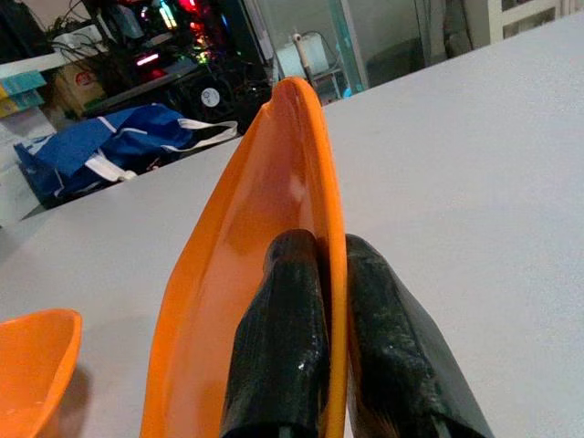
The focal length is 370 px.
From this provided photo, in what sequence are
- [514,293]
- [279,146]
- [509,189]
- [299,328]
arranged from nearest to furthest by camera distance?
[299,328], [279,146], [514,293], [509,189]

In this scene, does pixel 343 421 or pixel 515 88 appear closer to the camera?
pixel 343 421

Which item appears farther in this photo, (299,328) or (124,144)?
(124,144)

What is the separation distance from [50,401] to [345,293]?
229 mm

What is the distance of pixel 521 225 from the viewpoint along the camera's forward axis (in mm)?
246

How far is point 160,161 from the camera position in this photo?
32.90 inches

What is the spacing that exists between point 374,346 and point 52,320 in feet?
0.956

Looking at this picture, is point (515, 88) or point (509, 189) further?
point (515, 88)

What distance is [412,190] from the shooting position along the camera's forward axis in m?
0.332

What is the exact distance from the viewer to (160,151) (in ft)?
2.770

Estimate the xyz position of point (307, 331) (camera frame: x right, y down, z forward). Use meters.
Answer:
(0.003, 0.019, 0.061)

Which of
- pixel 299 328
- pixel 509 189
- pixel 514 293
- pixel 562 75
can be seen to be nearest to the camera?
pixel 299 328

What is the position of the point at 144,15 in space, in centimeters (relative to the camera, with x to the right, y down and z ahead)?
(-45.2, -61.9, 112.3)

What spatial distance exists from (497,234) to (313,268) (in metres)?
0.220

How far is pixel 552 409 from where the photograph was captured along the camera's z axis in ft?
0.490

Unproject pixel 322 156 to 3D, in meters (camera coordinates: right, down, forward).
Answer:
(0.008, -0.014, 0.088)

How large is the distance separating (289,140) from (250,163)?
45mm

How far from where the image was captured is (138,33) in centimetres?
113.9

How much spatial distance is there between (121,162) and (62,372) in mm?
718

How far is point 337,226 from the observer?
0.078 metres

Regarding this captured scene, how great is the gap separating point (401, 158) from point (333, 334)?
35.3cm

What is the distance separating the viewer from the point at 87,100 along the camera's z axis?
1125 mm

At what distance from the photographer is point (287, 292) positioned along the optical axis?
0.220 feet
